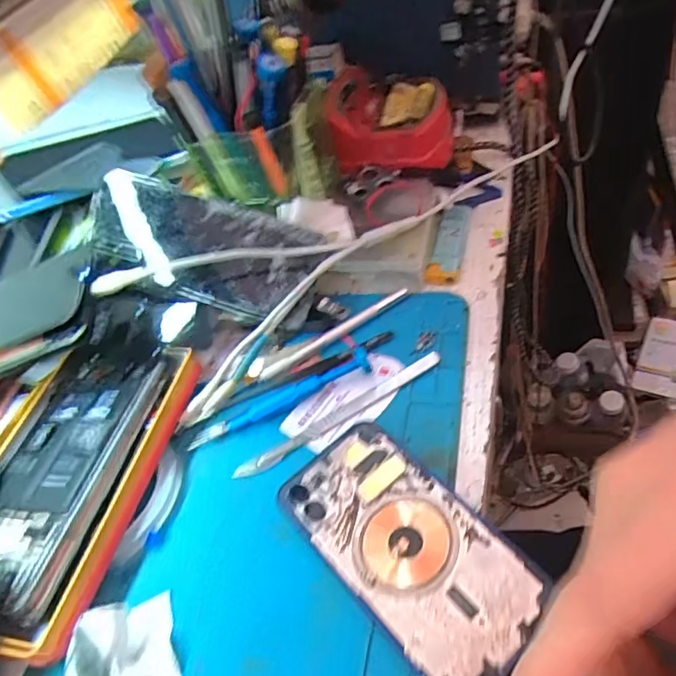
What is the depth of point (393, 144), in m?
0.417
